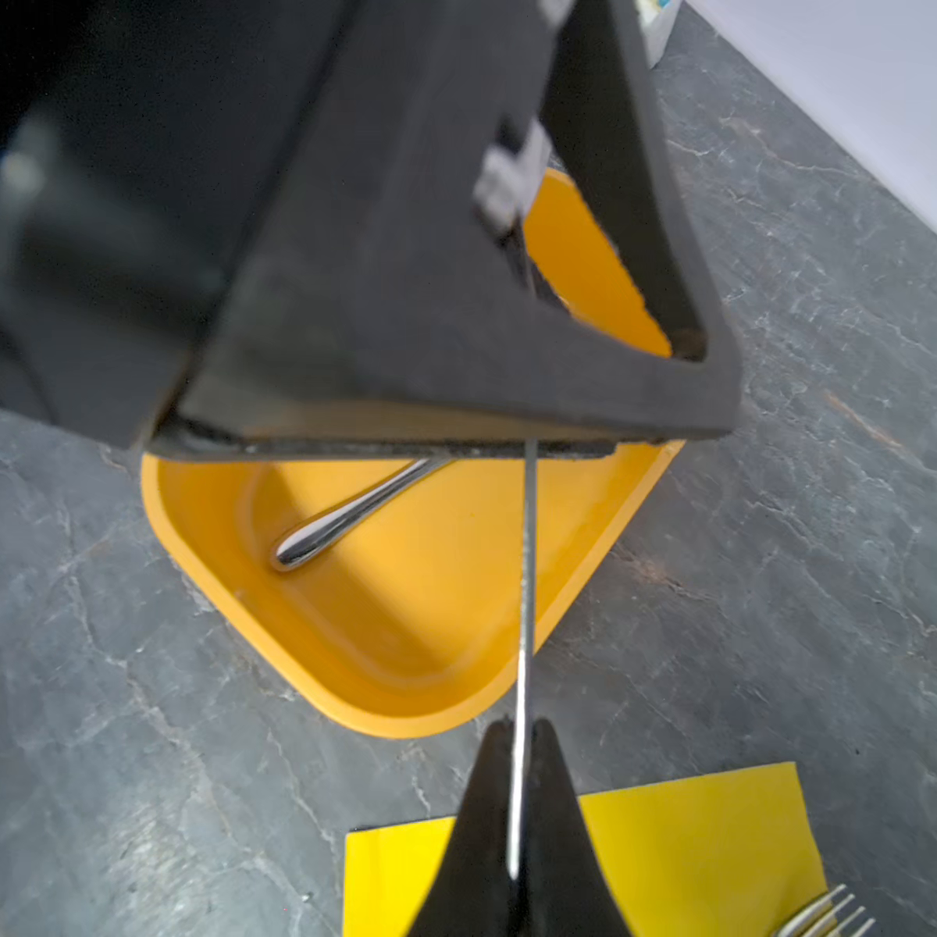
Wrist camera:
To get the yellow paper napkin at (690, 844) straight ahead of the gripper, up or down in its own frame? Down.
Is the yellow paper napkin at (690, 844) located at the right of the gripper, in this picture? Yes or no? Yes.
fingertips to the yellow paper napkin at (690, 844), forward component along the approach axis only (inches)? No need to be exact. 3 in.
